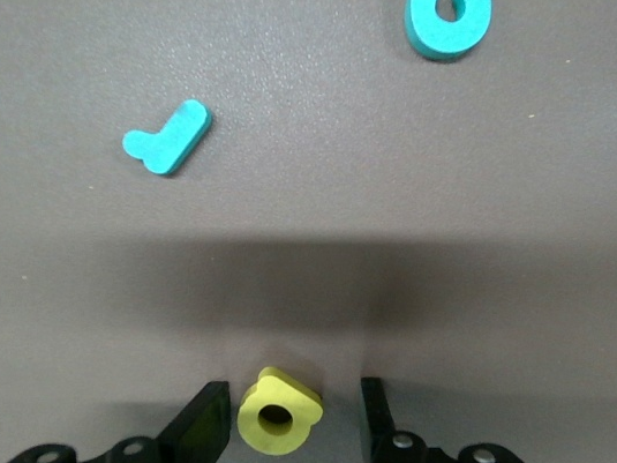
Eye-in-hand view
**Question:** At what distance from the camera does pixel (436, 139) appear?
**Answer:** around 0.142 m

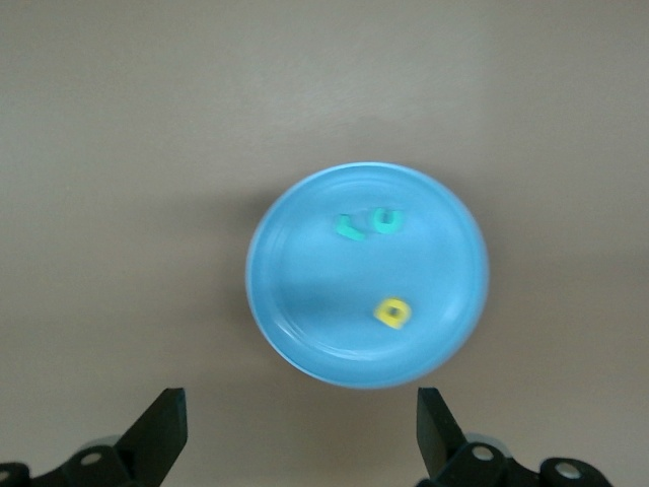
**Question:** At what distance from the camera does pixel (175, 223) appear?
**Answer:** around 0.342 m

